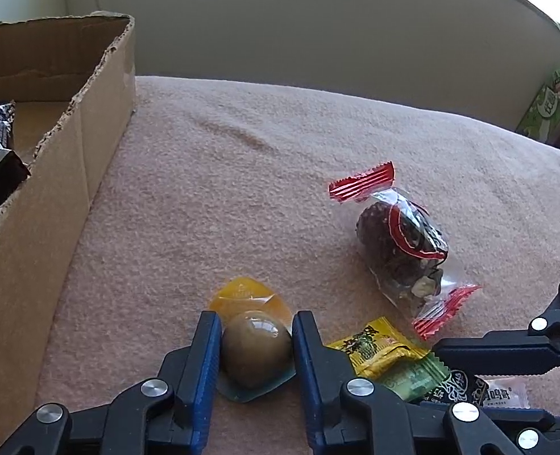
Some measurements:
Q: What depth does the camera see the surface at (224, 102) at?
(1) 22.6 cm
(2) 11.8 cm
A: 1
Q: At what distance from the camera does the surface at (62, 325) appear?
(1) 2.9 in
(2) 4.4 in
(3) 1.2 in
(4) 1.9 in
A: 2
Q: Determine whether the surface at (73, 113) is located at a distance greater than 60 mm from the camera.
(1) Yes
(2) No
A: 1
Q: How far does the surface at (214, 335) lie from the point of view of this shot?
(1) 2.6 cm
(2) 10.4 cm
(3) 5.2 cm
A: 2
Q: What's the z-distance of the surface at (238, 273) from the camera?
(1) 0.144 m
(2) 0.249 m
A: 1
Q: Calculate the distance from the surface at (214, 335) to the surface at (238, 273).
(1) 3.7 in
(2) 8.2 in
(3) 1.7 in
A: 3
